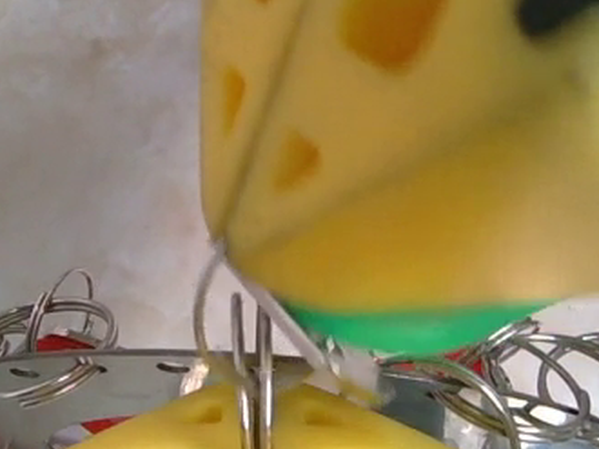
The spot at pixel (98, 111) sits 11 in from the camera.
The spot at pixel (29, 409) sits 6 in from the camera.
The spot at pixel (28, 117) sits 11 in from the camera.
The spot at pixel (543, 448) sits 8 in from the camera.
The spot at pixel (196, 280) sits 10 in from the camera.
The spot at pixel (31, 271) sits 10 in from the camera.
